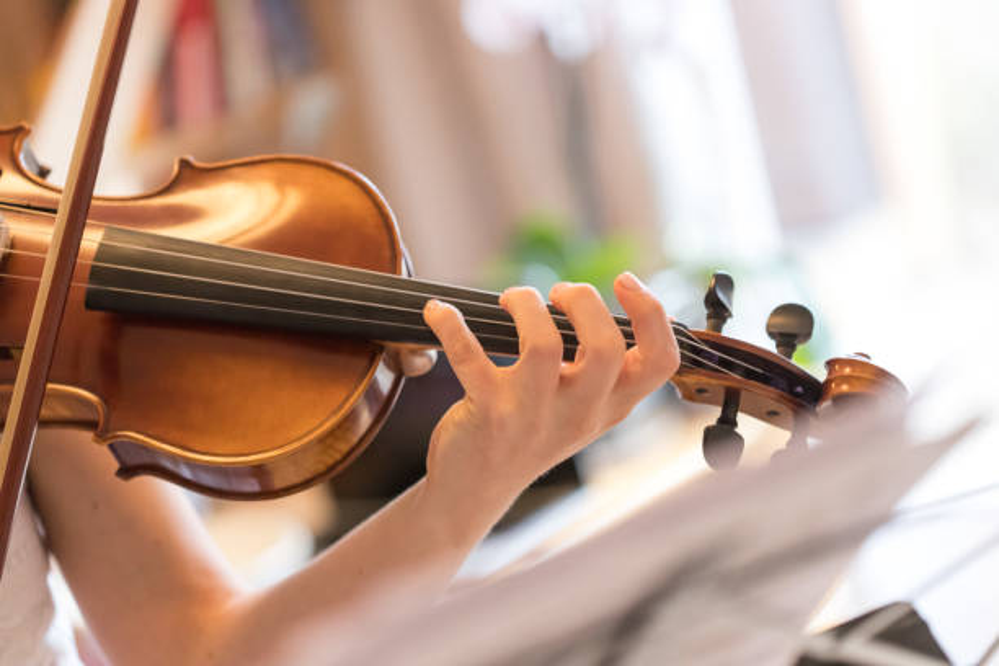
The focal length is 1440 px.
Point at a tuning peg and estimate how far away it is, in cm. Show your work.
Position in the image: (723, 436)
Opposite edges: (719, 469), (733, 389)
Size in pixels = sqrt((733 - 719)^2 + (469 - 389)^2) = 81 px
Physical size ≈ 3.6 cm
Distance = focal length * physical size / size in pixels = 1440 * 3.6 / 81 = 64.0 cm
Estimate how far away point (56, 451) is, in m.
0.733
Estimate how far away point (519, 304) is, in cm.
61.4
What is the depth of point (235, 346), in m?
0.657
